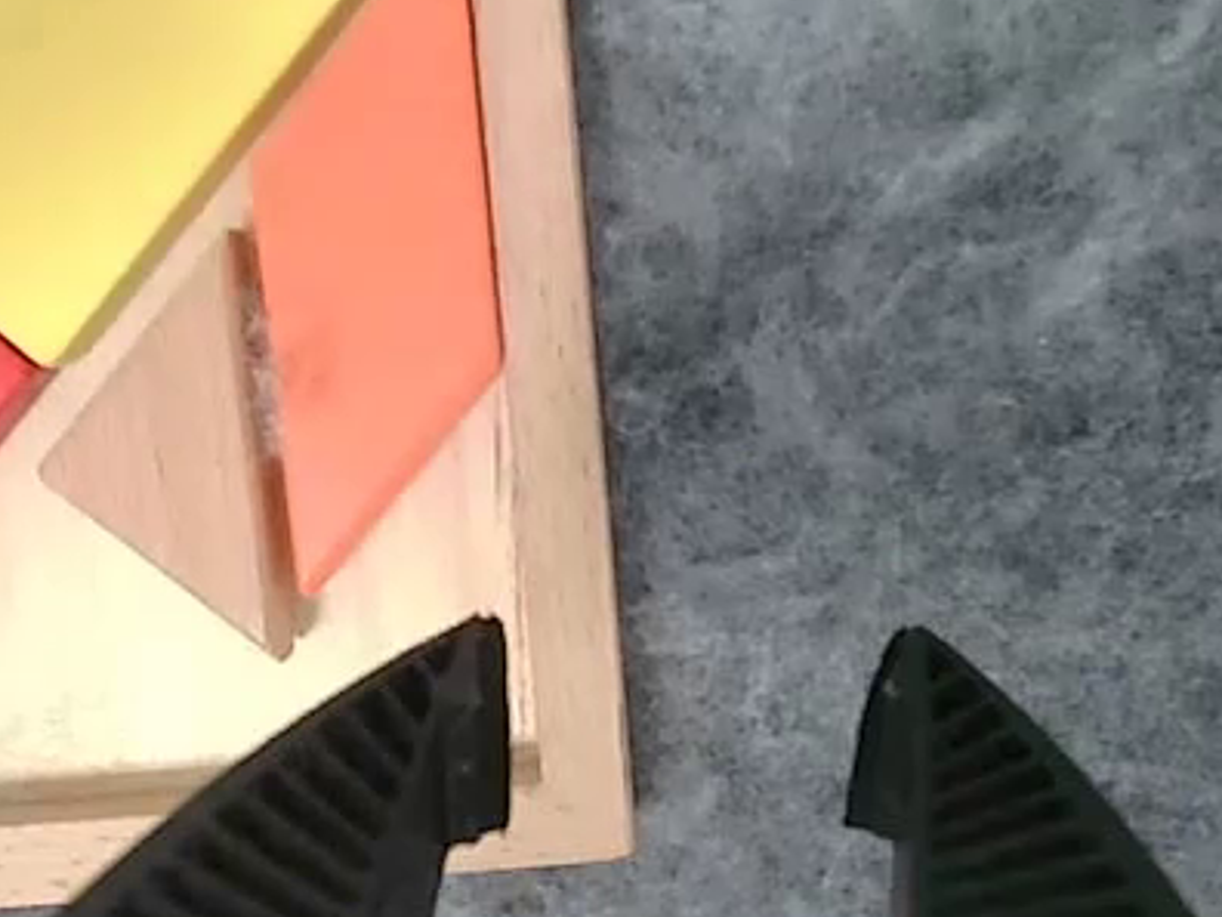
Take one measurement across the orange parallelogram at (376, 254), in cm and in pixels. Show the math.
True size ≈ 2.7 cm
Opposite edges: (260, 266), (493, 243)
Size in the image = sqrt((493 - 260)^2 + (266 - 243)^2) = 234 px
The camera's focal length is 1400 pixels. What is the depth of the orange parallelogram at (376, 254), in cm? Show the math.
Distance = focal length * true size / size in the image = 1400 * 2.7 / 234 = 16.2 cm
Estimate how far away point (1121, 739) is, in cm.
17.0
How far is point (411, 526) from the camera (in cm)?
16.8
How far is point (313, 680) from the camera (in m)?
0.171
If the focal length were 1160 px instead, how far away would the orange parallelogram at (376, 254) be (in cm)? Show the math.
Distance = focal length * true size / size in the image = 1160 * 2.7 / 234 = 13.4 cm
